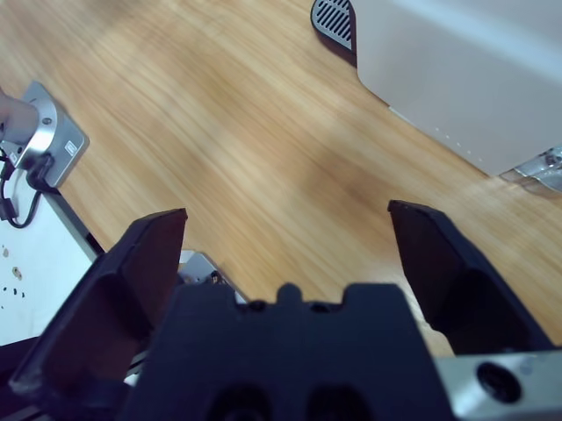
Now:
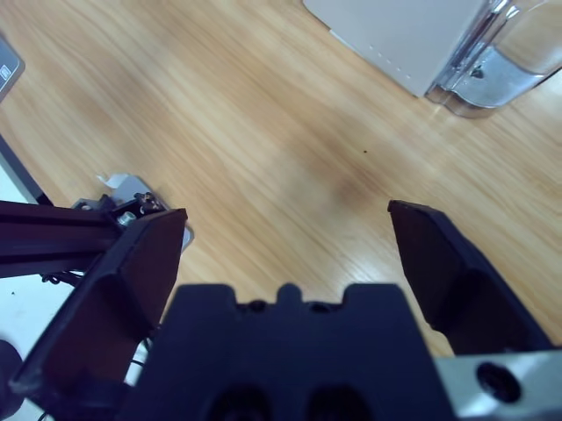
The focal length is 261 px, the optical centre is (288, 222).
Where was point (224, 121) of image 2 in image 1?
[283, 199]
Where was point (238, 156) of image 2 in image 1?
[298, 234]
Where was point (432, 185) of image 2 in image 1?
[510, 269]
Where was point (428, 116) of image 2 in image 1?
[502, 194]
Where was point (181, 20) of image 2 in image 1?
[238, 100]
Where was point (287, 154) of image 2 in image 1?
[349, 233]
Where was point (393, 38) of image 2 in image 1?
[467, 128]
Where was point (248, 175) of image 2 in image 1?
[310, 254]
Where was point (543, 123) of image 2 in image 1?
out of view
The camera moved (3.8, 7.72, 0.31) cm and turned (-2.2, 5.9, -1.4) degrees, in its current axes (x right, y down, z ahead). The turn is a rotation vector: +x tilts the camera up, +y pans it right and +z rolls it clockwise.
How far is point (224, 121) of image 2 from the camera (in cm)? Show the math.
Same point in image 1: (283, 199)
Lens distortion: small
With the camera's turn undone = (283, 199) rotated by (2.2, -5.9, 1.4) degrees = (257, 188)
Shift in y = 188 - 121 = 67 px
Pixels from centre = 188 - 222 = -34 px
Depth = (focal length * move down - pixels from centre * move ahead) / shift = (261 * 7.72 - (-34) * 0.31) / 67 = (2014.92 - (-10.54)) / 67 = 2025.46 / 67 = 30.2 cm
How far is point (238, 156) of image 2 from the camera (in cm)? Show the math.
Same point in image 1: (298, 234)
Lens distortion: small
With the camera's turn undone = (298, 234) rotated by (2.2, -5.9, 1.4) degrees = (271, 224)
Shift in y = 224 - 156 = 68 px
Pixels from centre = 224 - 222 = 2 px
Depth = (focal length * move down - pixels from centre * move ahead) / shift = (261 * 7.72 - 2 * 0.31) / 68 = (2014.92 - 0.62) / 68 = 2014.3 / 68 = 29.6 cm
